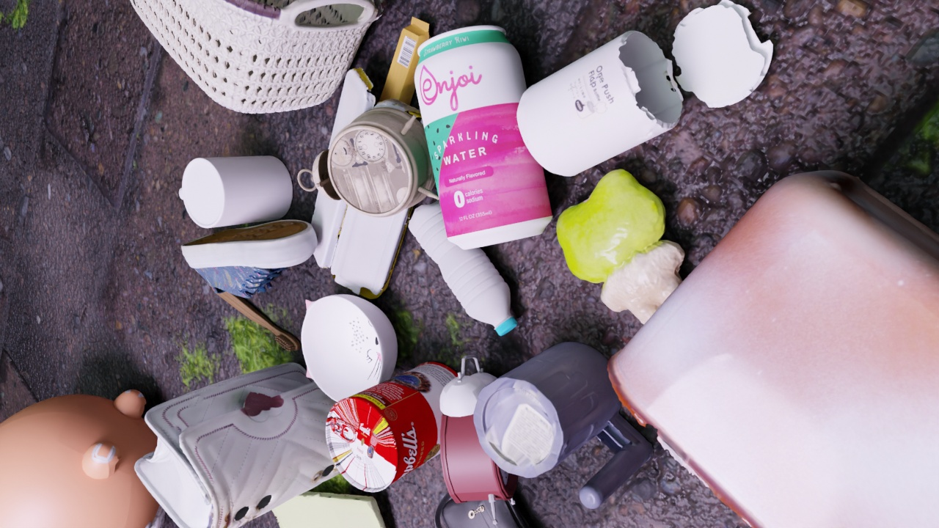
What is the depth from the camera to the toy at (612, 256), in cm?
51.7
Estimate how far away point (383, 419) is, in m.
0.589
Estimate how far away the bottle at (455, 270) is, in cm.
60.7
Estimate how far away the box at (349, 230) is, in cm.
66.0
